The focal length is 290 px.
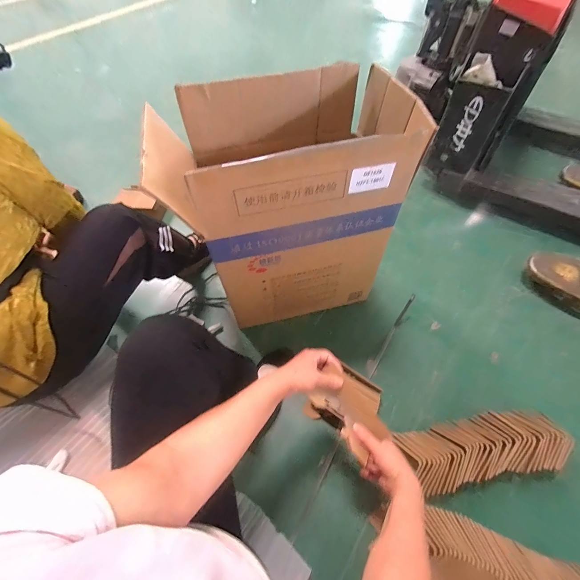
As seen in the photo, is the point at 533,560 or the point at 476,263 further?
the point at 476,263

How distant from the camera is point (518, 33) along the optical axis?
2.612ft

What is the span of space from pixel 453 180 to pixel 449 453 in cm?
96.2

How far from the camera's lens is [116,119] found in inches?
57.76

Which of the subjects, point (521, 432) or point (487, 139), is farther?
point (487, 139)

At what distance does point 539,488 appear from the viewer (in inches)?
24.73

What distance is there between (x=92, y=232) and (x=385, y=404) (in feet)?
2.53

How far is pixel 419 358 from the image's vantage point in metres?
0.82

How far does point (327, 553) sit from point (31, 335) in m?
0.72

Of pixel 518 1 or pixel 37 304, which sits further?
pixel 518 1

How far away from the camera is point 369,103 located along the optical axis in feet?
2.15

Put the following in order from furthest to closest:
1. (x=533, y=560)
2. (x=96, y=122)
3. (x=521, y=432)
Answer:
(x=96, y=122)
(x=521, y=432)
(x=533, y=560)

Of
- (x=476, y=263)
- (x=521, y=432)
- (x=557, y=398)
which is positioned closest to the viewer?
(x=521, y=432)

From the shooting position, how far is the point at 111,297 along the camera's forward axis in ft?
2.03

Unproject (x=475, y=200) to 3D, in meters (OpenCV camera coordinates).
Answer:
(0.709, -0.343, 1.101)

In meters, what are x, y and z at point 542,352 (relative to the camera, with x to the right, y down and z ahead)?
(0.726, 0.178, 0.826)

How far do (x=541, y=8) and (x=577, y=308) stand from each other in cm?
82.3

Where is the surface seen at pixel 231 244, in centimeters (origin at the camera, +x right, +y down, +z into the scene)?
(-11.4, -8.8, 56.4)

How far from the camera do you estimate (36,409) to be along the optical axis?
2.104 ft

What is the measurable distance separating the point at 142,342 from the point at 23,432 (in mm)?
502

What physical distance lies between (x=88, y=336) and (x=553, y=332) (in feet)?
4.08

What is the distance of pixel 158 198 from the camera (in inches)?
17.91

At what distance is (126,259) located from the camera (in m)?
0.60
